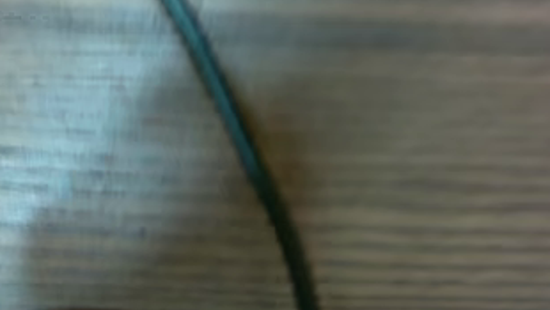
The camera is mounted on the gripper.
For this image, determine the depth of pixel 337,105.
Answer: about 14.2cm
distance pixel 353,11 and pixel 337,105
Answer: about 2.2cm
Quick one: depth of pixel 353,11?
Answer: about 14.1cm
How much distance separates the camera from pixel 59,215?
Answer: about 13.3cm
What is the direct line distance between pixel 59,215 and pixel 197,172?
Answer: about 3.5cm
